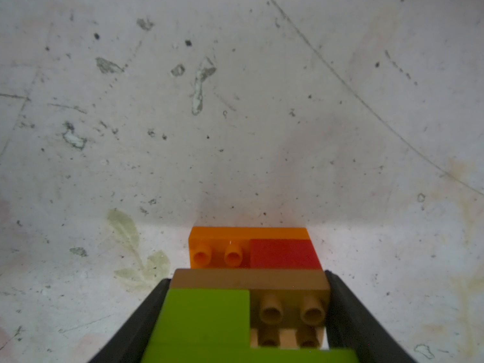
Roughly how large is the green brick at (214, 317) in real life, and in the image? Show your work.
Real size ~ 3.1 cm
Edges: (158, 317), (249, 318)
Size in the image = sqrt((249 - 158)**2 + (318 - 317)**2) = 91 px
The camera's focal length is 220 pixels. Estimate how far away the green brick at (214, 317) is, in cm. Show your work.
Distance = focal length * real size / size in the image = 220 * 3.1 / 91 = 7.5 cm
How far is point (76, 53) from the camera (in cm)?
9.4
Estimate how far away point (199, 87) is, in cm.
9.8
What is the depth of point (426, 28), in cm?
9.1
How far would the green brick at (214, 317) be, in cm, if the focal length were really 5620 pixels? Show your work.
Distance = focal length * real size / size in the image = 5620 * 3.1 / 91 = 191.5 cm
